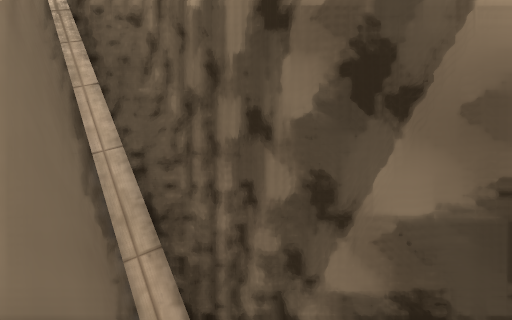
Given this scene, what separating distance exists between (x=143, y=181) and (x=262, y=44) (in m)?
0.558

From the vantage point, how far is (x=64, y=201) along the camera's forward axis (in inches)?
8.17

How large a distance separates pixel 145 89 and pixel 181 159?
91 millimetres

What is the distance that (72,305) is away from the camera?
0.143 metres

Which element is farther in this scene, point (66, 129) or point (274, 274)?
point (66, 129)

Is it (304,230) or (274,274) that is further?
(274,274)

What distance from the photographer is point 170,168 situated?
0.924 ft

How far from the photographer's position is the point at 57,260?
142mm

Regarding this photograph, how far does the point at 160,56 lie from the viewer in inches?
7.64

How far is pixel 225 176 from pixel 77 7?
965 millimetres

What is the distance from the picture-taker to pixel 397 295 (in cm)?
6.8

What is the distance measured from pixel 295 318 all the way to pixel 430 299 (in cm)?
7.5

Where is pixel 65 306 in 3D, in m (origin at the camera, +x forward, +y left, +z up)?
(0.131, 0.081, -0.062)

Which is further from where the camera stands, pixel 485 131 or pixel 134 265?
pixel 134 265

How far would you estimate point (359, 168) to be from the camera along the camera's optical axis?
67 mm

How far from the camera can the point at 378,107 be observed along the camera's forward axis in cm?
5.8

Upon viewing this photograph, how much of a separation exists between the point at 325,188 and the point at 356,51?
0.035 m

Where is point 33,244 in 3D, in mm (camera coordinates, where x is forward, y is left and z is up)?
(116, 83, -32)

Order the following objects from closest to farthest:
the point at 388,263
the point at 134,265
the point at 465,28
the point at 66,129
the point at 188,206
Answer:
the point at 465,28
the point at 388,263
the point at 188,206
the point at 66,129
the point at 134,265

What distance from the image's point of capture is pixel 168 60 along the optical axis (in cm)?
18.0

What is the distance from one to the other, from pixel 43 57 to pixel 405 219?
1.500 feet

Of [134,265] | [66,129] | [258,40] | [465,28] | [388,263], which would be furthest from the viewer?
[134,265]

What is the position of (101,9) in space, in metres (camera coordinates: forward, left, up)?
(0.392, 0.195, 0.190)
